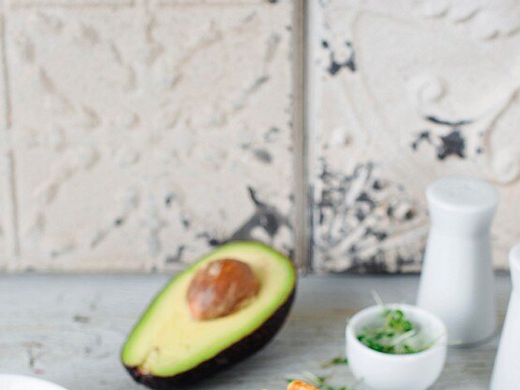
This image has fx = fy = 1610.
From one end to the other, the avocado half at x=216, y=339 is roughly 4 in.
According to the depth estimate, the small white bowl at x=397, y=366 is 36 in from the camera.
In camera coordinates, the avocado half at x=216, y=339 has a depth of 36 in.
